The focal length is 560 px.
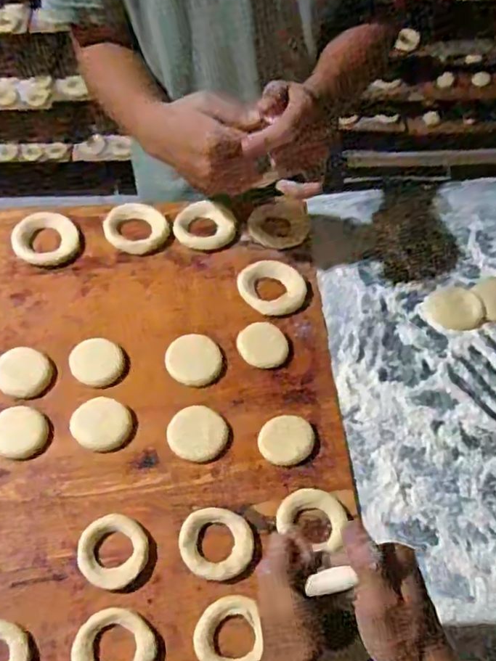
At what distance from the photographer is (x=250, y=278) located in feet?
2.336

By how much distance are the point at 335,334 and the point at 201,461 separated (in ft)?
0.752

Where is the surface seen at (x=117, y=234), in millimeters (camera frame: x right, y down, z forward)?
(-173, -121, 759)

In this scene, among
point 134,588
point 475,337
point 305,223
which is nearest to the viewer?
point 134,588

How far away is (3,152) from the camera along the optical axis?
183.0cm

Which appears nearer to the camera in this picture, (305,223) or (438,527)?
(438,527)

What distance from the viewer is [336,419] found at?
62.5 centimetres

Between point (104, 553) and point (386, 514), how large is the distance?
11.47 inches

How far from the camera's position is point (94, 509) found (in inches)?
22.00

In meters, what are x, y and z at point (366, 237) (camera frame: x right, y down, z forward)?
(0.159, -0.120, 0.782)

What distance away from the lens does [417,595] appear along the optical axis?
0.363 metres

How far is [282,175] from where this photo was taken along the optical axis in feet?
2.045

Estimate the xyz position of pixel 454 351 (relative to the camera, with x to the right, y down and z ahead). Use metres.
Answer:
(0.248, 0.029, 0.679)

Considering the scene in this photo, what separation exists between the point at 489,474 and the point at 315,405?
0.201 metres

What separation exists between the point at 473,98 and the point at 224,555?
166.2cm

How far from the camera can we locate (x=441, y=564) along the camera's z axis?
536 mm

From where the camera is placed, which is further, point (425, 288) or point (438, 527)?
point (425, 288)

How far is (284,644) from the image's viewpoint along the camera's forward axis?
40.5 centimetres

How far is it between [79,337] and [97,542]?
250 millimetres

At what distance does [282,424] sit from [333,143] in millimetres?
408

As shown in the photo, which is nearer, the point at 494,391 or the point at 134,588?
the point at 134,588

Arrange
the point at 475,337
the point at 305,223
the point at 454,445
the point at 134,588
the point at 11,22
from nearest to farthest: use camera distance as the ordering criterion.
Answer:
the point at 134,588
the point at 454,445
the point at 475,337
the point at 305,223
the point at 11,22

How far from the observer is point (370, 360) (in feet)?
2.197
